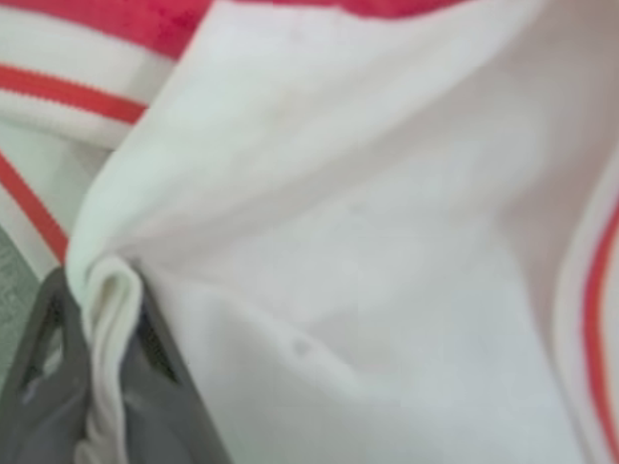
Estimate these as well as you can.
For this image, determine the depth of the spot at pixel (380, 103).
Around 104 mm.
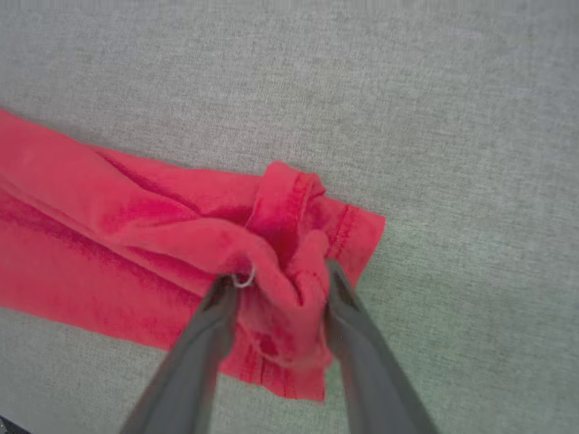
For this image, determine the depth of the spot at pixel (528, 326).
Around 126 mm.
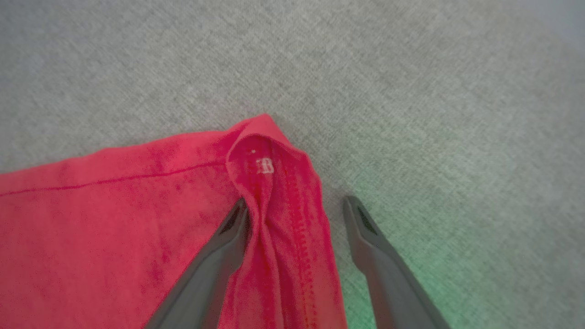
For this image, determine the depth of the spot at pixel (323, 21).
Around 112 mm.
